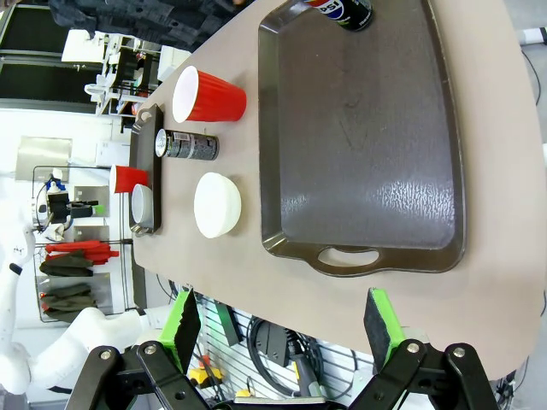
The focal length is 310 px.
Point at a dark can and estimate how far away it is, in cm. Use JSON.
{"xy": [352, 14], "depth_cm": 30.5}
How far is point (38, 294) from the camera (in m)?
3.122
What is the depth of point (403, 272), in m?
0.310
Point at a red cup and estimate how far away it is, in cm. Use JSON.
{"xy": [203, 97], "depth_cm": 46.0}
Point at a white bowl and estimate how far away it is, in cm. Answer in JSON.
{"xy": [217, 200], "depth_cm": 51.9}
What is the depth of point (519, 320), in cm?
21.1
